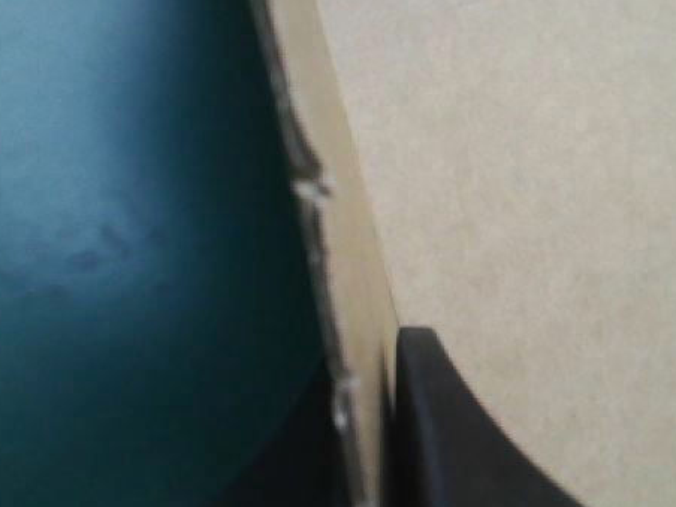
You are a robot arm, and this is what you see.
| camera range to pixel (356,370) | 10.1 cm. |
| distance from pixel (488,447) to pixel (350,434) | 1.5 cm. |
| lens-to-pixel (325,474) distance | 7.8 cm. |
